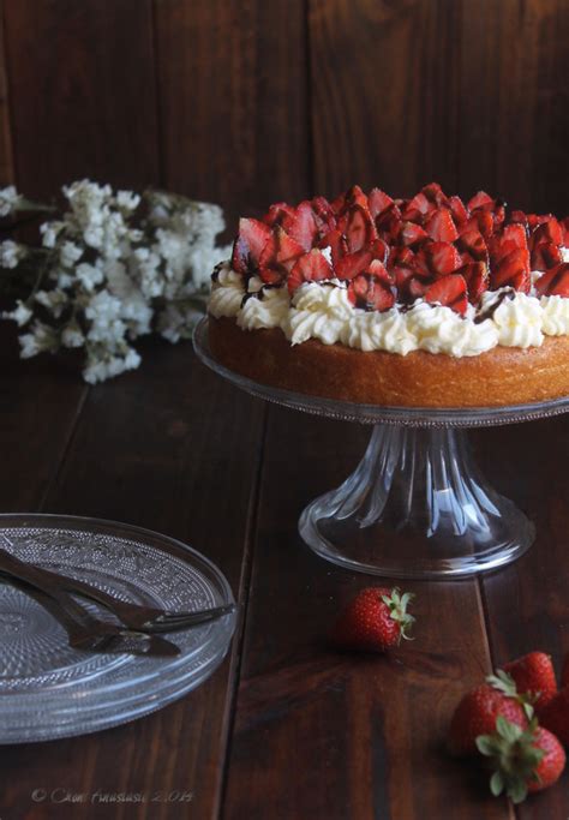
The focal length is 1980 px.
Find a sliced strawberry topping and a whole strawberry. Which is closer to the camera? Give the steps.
Sliced strawberry topping: at (249, 245), depth ≈ 119.5 cm
Whole strawberry: at (521, 759), depth ≈ 93.4 cm
Depths: 93.4 < 119.5
Closer: whole strawberry
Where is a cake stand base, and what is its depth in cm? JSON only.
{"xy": [417, 510], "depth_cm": 121.7}
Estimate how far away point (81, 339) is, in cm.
152.9
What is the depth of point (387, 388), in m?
1.110
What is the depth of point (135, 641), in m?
1.022
